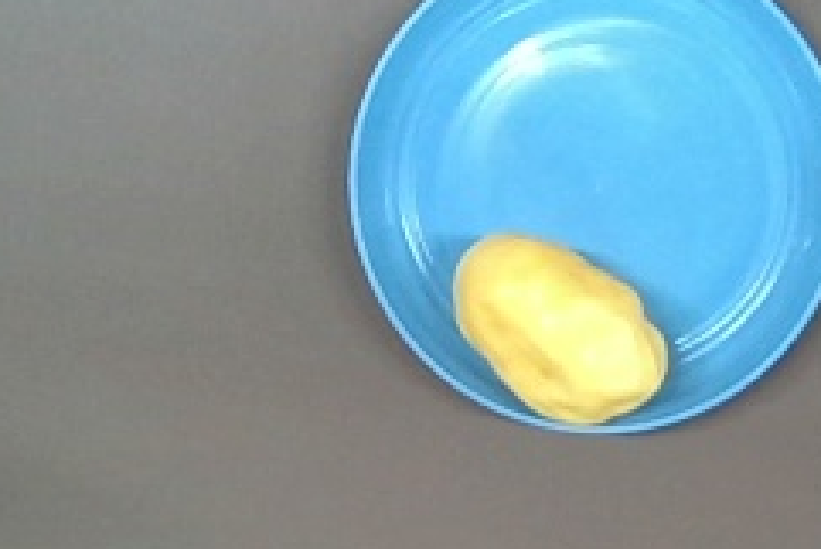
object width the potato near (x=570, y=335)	59 millimetres
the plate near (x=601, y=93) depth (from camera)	534 millimetres
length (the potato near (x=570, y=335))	89 millimetres
